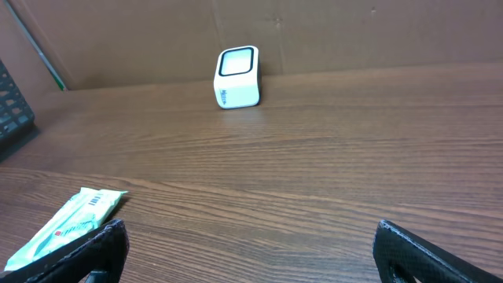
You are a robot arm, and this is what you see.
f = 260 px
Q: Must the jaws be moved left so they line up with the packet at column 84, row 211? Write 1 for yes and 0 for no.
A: 1
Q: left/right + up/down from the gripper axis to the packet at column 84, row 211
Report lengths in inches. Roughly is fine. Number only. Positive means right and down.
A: -9, 6
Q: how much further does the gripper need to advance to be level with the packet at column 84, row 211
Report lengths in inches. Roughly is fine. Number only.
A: 7
